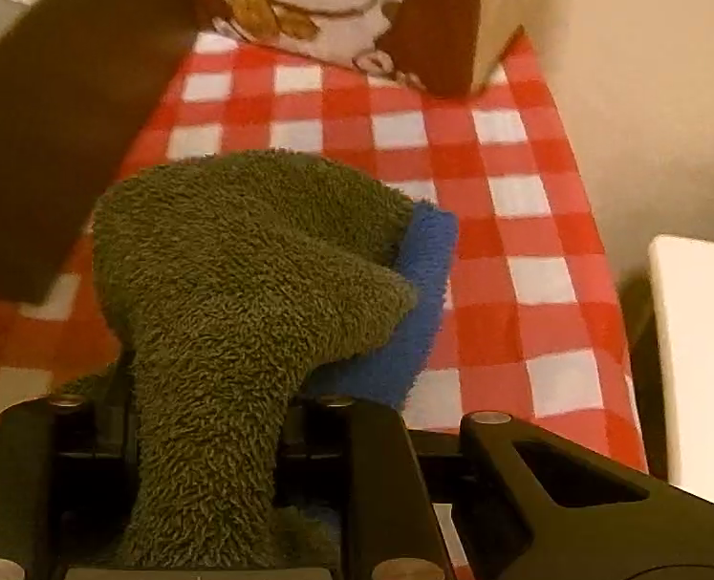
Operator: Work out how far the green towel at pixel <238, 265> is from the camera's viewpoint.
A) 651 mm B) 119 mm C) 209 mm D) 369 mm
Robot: B)
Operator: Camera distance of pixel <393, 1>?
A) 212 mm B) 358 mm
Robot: B)
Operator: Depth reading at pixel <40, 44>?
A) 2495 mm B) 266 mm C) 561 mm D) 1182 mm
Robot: B)
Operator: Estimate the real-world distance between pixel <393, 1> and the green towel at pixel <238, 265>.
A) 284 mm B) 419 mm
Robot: A)
